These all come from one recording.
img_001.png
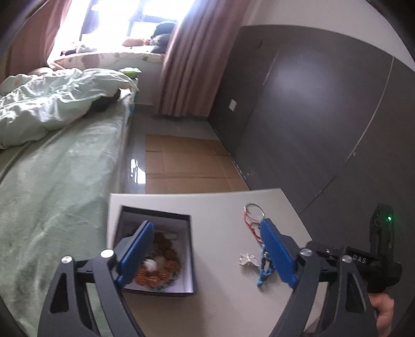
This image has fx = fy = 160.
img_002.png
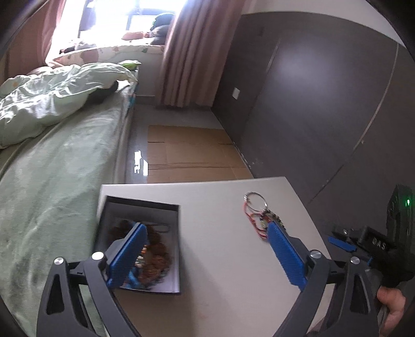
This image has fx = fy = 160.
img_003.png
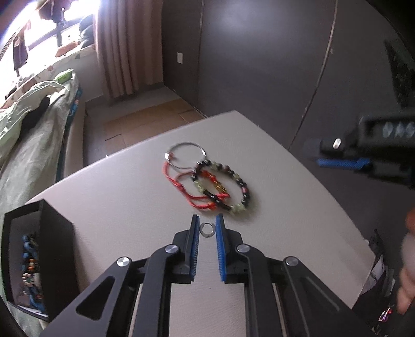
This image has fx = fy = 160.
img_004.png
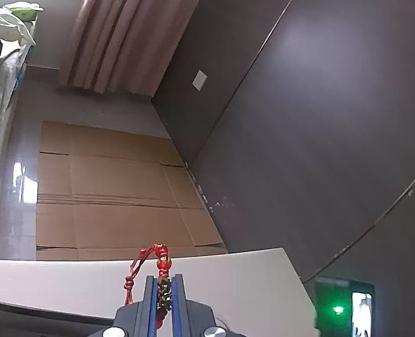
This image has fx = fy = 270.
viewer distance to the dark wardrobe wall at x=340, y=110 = 0.738 meters
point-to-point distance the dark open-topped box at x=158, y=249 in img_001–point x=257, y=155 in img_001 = 0.964 meters
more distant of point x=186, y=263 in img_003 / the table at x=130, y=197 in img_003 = The table at x=130, y=197 in img_003
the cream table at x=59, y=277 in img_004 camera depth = 0.220 meters
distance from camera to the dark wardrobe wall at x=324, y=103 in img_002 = 0.531 meters
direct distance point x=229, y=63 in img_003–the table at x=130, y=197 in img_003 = 0.791 meters
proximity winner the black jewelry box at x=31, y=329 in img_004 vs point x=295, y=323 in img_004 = The black jewelry box at x=31, y=329 in img_004
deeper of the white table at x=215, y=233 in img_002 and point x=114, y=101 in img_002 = Point x=114, y=101 in img_002
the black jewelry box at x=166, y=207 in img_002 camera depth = 0.206 meters
